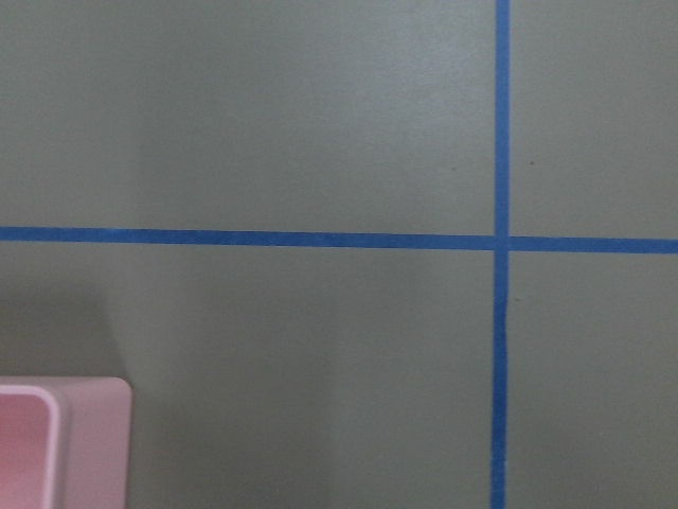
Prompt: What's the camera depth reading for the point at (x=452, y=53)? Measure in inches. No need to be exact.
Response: 14 in

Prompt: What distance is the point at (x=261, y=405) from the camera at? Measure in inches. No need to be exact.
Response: 13 in

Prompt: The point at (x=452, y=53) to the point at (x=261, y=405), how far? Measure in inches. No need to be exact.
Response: 11 in

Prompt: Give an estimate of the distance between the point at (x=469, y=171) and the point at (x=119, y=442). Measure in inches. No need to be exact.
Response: 12 in

